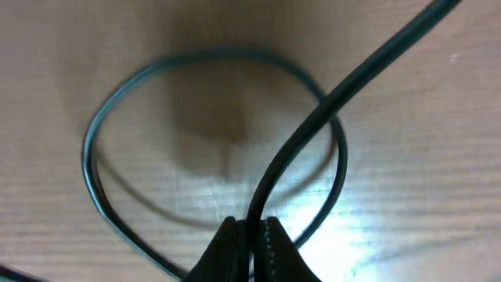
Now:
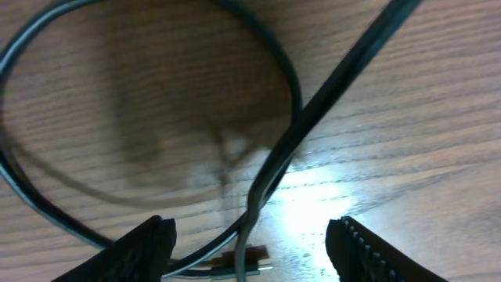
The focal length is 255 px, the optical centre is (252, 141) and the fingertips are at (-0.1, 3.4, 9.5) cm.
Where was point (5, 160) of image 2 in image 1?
[91, 172]
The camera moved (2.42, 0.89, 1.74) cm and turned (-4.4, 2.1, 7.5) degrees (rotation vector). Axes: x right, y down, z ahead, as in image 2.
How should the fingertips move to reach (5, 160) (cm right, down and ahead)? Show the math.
Match in image 1: (91, 172)
Lens distortion: small
Without the rotation = (91, 172) rotated by (4.4, -2.1, -7.5) degrees = (84, 174)
Disparity in x = 84 − 5 = 79 px
Pixels from centre = 84 − 252 = -168 px
Depth = (focal length × move right − pixels from centre × move ahead) ÷ disparity = (255 × 2.42 − (-168) × 1.74) ÷ 79 = (617.1 − (-292.32)) ÷ 79 = 909.42 ÷ 79 = 11.5 cm
Right of the camera ≈ -11.3 cm
Down from the camera ≈ 0.9 cm
From the fingertips = (right, down, depth) − fingertips = (-11.3, 0.9, 11.5) − (-0.1, 3.4, 9.5) = (-11.2, -2.5, 2.0) cm
If I closed now, would that point be between the fingertips? no
